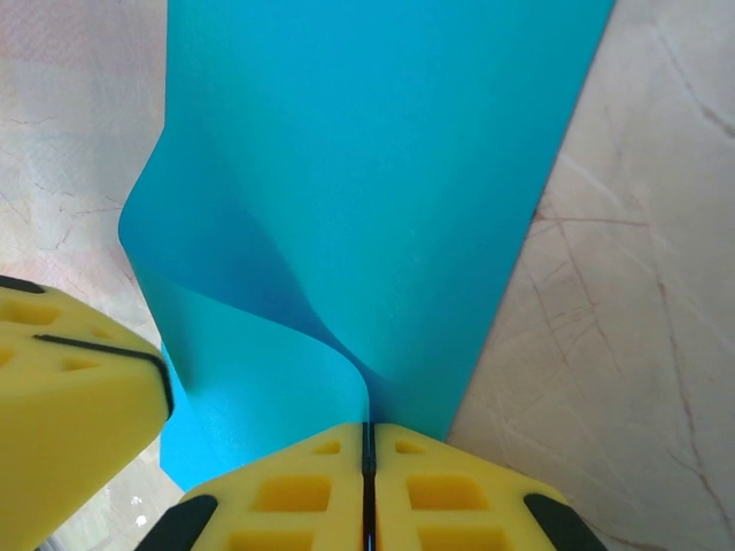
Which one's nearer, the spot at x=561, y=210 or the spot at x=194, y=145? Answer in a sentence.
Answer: That's the spot at x=561, y=210.
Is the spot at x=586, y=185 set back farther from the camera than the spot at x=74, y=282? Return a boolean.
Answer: false
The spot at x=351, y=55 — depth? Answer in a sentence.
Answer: It's about 7.8 cm away.
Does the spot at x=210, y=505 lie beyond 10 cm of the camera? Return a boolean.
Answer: false
